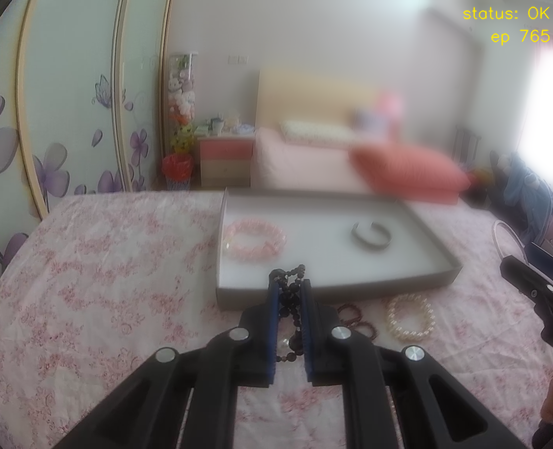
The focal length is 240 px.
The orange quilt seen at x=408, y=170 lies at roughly 112.9 cm from the camera.
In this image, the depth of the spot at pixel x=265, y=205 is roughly 39.0 cm.
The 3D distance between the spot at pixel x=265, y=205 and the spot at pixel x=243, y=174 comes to 167.1 cm.
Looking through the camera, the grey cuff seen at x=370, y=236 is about 35.8 cm away.
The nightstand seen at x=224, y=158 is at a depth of 189.0 cm.
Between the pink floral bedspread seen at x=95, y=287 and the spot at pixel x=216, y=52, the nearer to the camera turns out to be the pink floral bedspread seen at x=95, y=287.
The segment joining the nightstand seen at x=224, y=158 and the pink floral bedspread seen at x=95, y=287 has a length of 179.1 cm.
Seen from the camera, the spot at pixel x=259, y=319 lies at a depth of 8.5 cm.
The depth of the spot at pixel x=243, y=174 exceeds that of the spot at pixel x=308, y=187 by 80.1 cm.
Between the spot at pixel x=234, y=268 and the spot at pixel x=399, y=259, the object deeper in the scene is the spot at pixel x=399, y=259.
